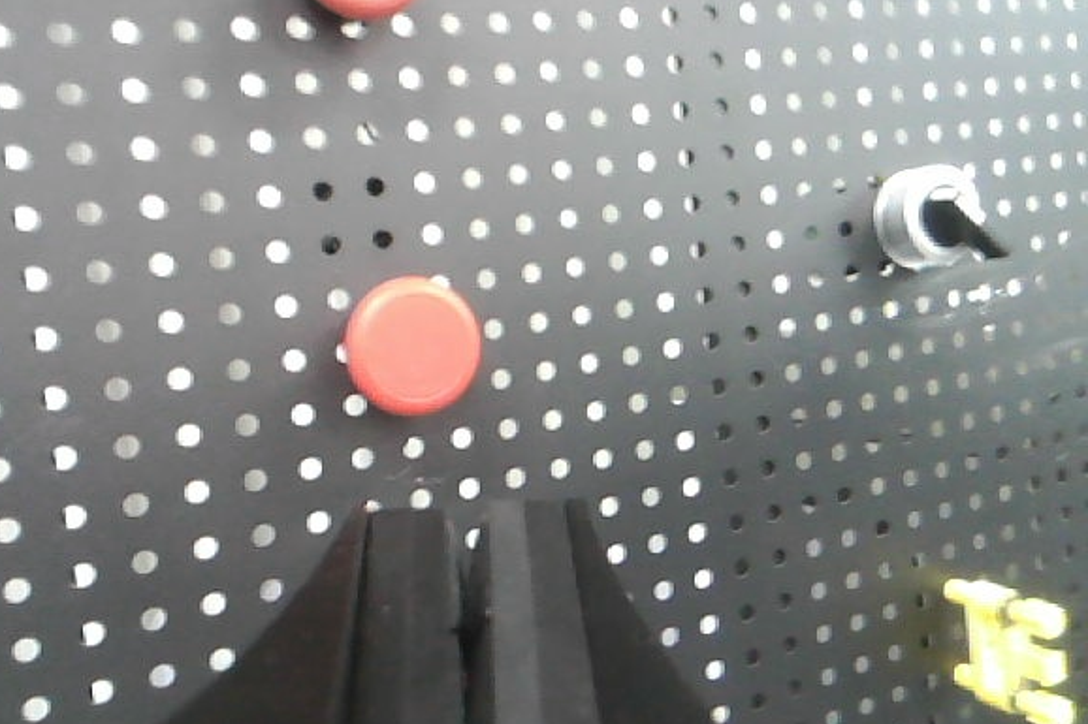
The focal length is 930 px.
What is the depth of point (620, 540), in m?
0.306
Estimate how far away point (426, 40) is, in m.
0.279
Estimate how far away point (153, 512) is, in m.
0.253
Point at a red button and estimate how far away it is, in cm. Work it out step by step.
Pixel: (413, 339)
Edge pixels: (353, 318), (473, 377)
Size in pixels = sqrt((473 - 353)^2 + (377 - 318)^2) = 134 px
Physical size: about 3.8 cm
Depth = focal length * physical size / size in pixels = 930 * 3.8 / 134 = 26.4 cm
